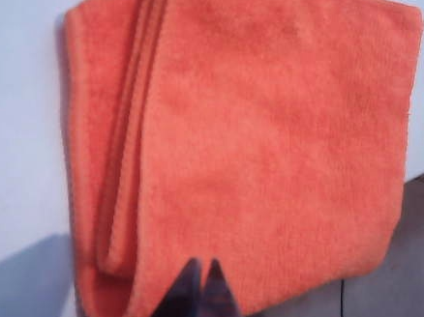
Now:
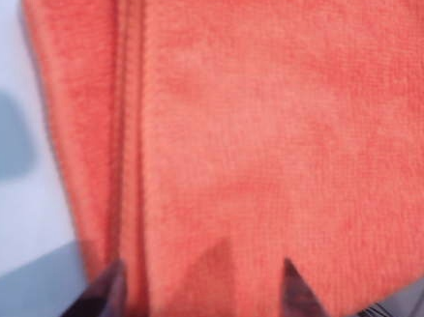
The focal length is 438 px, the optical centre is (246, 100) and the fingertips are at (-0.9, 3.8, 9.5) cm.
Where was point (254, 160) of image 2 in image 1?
[219, 167]
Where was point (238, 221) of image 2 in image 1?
[203, 211]
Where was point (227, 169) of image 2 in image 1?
[200, 169]
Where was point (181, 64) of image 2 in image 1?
[175, 84]
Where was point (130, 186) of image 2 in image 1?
[127, 169]
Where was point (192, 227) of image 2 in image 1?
[171, 207]
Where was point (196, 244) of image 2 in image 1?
[173, 221]
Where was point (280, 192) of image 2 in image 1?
[234, 195]
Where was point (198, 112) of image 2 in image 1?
[183, 123]
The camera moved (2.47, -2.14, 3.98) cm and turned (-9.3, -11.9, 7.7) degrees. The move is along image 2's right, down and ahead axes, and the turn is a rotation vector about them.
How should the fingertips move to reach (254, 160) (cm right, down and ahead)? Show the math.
In image 1: (219, 167)
Lens distortion: small
With the camera's turn undone = (219, 167) rotated by (9.3, 11.9, -7.7) degrees = (315, 93)
Disparity in y = 93 - 160 = -67 px
Pixels from centre = 93 - 100 = -7 px
Depth = (focal length * move down - pixels from centre * move ahead) / disparity = (438 * (-2.14) - (-7) * 3.98) / (-67) = (-937.32 - (-27.86)) / (-67) = -909.46 / (-67) = 13.6 cm
Right of the camera = (x - centre x) * depth / focal length = (254 - 246) * 13.6 / 438 = 0.2 cm
Down from the camera = (y - centre y) * depth / focal length = (160 - 100) * 13.6 / 438 = 1.9 cm
From the fingertips = (right, down, depth) - fingertips = (0.2, 1.9, 13.6) - (-0.9, 3.8, 9.5) = (1.1, -1.9, 4.1) cm
If I closed now, would that point be between the fingertips? no
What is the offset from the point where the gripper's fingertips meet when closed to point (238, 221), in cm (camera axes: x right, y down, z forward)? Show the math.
In image 1: (203, 211)
Lens distortion: small
With the camera's turn undone = (203, 211) rotated by (9.3, 11.9, -7.7) degrees = (304, 137)
Disparity in y = 137 - 221 = -84 px
Pixels from centre = 137 - 100 = 37 px
Depth = (focal length * move down - pixels from centre * move ahead) / disparity = (438 * (-2.14) - 37 * 3.98) / (-84) = (-937.32 - 147.26) / (-84) = -1084.58 / (-84) = 12.9 cm
Right of the camera = (x - centre x) * depth / focal length = (238 - 246) * 12.9 / 438 = -0.2 cm
Down from the camera = (y - centre y) * depth / focal length = (221 - 100) * 12.9 / 438 = 3.6 cm
From the fingertips = (right, down, depth) - fingertips = (-0.2, 3.6, 12.9) - (-0.9, 3.8, 9.5) = (0.7, -0.2, 3.4) cm
If I closed now, would that point be between the fingertips? no
